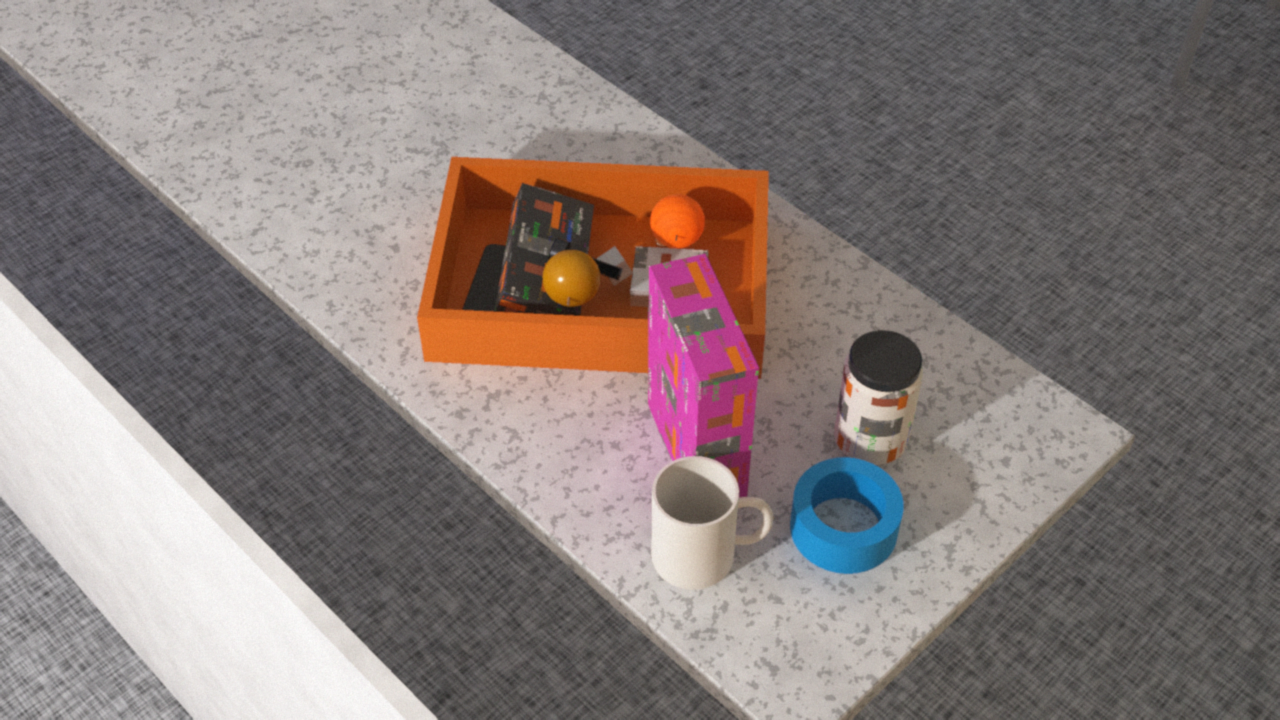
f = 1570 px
**Question:** Give me the range from the camera to the box at pixel column 700, row 368. Answer in m. Reply in plain English.
**Answer:** It's 1.48 metres away.

**Question:** Less than 0.9 metres from the camera: is that where the cube at pixel column 616, row 261 is? True or false?
**Answer:** false

**Question:** how far between the cube at pixel column 616, row 261 and the surface at column 73, row 591
Answer in m. Reply in plain English.
**Answer:** I get 1.21 metres.

**Question:** is the mug at pixel column 698, row 502 nearer to camera compared to the surface at column 73, row 591
True or false?
**Answer:** true

**Question:** Work out which of the surface at column 391, row 279 and the surface at column 917, row 389 is closer to the camera. Reply in plain English.
**Answer:** The surface at column 917, row 389 is closest.

**Question:** I'd like the distance from the camera to the surface at column 1097, row 514. Answer in m. Reply in plain English.
**Answer:** Roughly 2.59 metres from the viewpoint.

